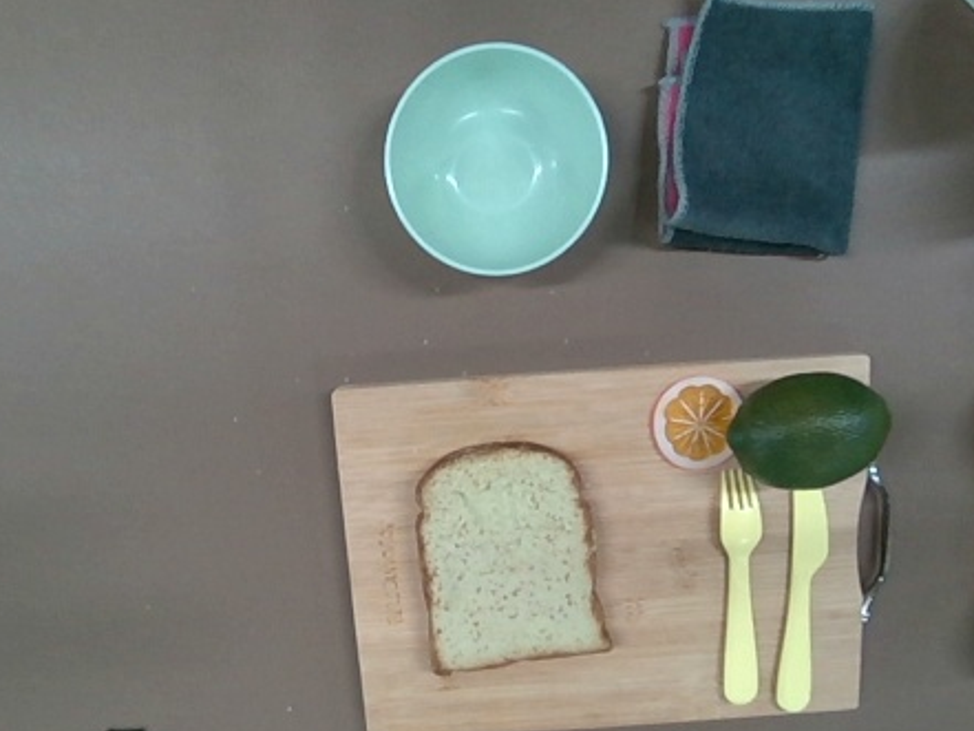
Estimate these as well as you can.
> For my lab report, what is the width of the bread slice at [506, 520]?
I'd say 10.9 centimeters.
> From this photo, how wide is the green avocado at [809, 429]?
Roughly 8.4 centimeters.
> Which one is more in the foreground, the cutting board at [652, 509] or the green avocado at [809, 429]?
The green avocado is the nearer one.
